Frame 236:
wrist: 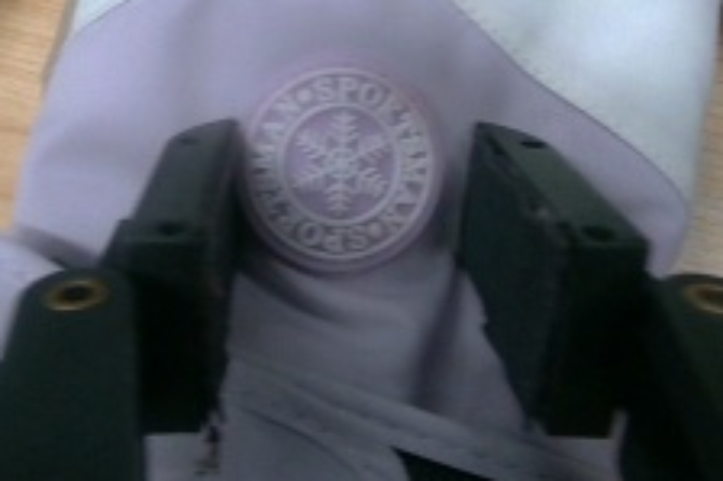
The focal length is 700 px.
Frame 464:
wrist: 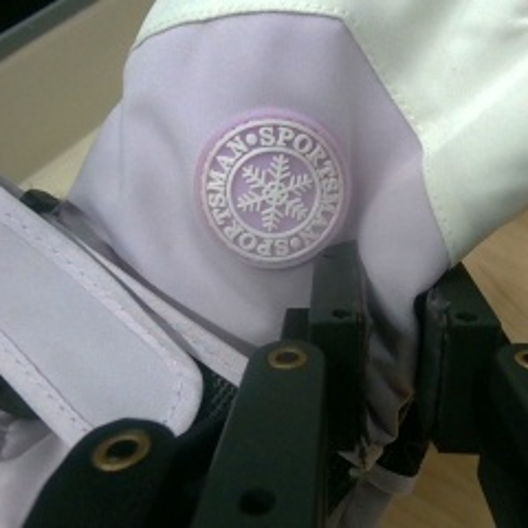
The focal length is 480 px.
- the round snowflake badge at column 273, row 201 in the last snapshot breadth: 0.026 meters
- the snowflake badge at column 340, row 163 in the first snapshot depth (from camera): 0.091 meters
